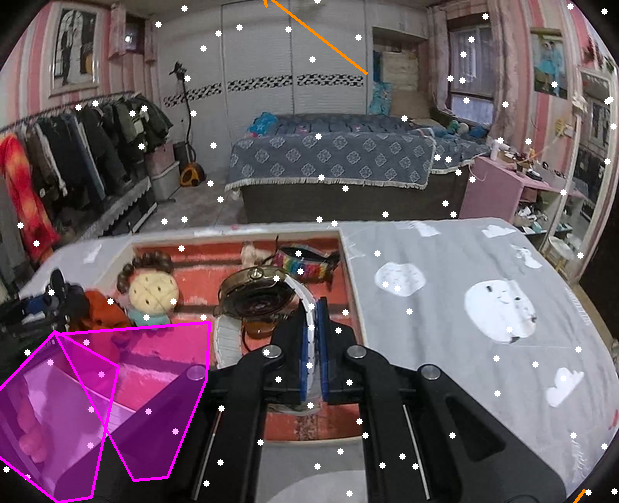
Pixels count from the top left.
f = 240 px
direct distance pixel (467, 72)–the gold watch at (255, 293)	3.66 m.
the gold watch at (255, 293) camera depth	0.12 m.
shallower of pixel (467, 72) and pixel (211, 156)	Pixel (467, 72).
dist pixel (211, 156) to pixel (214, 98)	0.88 m.
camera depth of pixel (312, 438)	0.14 m.
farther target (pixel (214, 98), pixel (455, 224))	Pixel (214, 98).
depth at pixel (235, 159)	1.30 m.
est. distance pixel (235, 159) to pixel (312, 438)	1.41 m.
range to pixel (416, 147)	1.36 m.
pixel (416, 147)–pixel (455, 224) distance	1.25 m.
